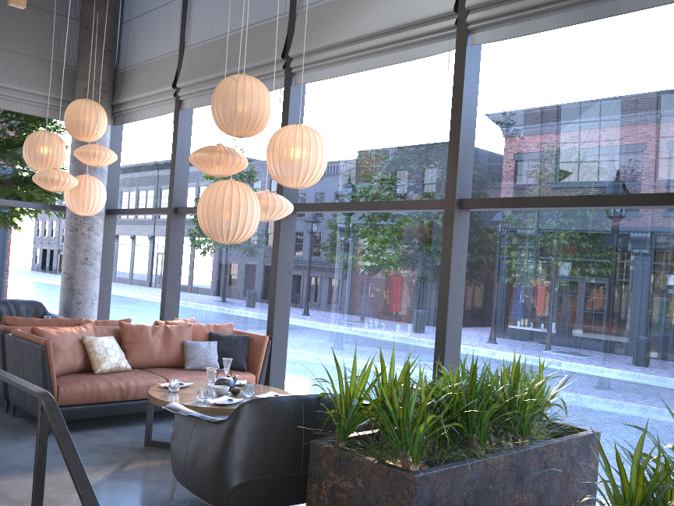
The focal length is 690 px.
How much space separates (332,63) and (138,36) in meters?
3.95

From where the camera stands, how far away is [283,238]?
6.77 meters

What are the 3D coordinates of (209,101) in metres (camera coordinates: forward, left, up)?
(7.84, 1.44, 1.71)

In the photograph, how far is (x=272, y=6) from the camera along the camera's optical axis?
7.10 meters

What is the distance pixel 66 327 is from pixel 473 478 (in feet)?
12.8

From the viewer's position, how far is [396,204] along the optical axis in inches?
227

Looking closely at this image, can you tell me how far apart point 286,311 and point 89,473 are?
2.78m

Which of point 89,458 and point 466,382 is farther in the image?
point 89,458

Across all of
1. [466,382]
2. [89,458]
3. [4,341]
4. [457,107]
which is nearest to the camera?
[466,382]

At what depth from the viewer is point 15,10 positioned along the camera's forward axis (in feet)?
29.3

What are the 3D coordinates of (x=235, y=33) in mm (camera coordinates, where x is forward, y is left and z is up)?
(7526, 1102, 2378)

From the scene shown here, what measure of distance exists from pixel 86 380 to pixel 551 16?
4.44 meters

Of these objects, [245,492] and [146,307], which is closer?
[245,492]

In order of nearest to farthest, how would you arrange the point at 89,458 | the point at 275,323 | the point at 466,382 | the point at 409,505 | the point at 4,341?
the point at 409,505, the point at 466,382, the point at 89,458, the point at 4,341, the point at 275,323

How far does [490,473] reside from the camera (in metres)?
3.49

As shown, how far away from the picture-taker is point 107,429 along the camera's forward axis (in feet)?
18.3

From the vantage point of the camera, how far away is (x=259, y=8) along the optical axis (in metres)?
7.26

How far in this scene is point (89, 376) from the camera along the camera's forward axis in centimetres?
564

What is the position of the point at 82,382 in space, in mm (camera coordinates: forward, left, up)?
(5452, 2024, -1030)

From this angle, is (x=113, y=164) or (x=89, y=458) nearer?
(x=89, y=458)

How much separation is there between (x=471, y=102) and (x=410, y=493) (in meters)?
3.26

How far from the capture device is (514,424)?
3.96 meters

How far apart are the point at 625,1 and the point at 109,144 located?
700cm
